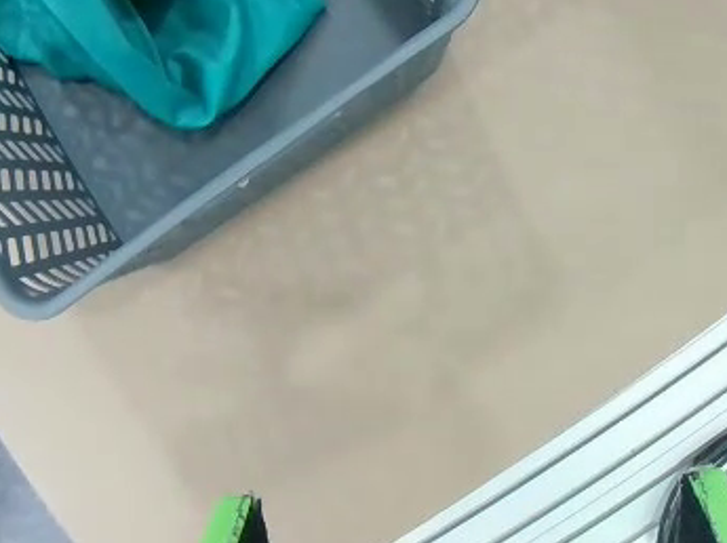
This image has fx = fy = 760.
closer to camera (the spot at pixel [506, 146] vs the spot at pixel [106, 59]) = The spot at pixel [106, 59]
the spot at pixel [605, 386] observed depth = 38.3 cm
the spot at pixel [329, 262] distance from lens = 39.2 cm
